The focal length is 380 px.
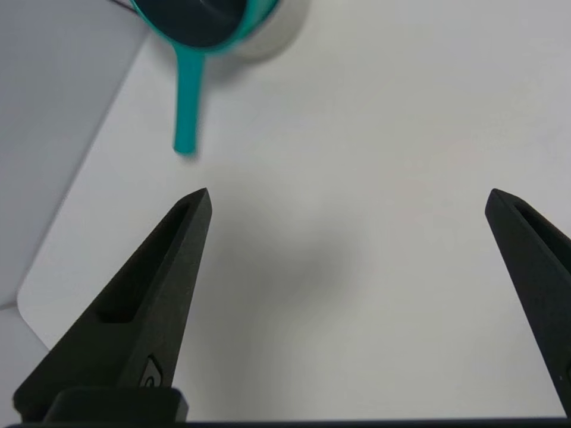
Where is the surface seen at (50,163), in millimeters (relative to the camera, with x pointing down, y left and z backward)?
(-57, 266, -455)

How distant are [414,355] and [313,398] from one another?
0.116 meters

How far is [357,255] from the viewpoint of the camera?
34.8cm

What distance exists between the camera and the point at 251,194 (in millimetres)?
388

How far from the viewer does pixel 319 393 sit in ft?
1.244

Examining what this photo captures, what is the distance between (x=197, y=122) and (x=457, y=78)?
240 millimetres

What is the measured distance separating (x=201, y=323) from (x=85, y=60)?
0.300 m

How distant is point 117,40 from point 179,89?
10.6 centimetres

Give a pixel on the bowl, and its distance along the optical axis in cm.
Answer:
[284,30], 34.2 cm

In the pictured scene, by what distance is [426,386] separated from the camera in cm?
32.9

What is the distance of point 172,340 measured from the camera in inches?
3.55

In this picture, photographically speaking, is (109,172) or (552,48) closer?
(552,48)

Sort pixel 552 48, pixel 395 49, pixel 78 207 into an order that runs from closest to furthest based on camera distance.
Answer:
pixel 552 48 → pixel 395 49 → pixel 78 207

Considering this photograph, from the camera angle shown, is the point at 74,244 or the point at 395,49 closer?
the point at 395,49

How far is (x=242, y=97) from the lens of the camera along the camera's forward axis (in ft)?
1.249

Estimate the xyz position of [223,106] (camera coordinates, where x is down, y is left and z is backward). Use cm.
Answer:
(-10.9, 6.2, -39.1)

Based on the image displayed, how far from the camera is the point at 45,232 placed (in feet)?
1.696

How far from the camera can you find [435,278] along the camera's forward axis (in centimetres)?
32.0
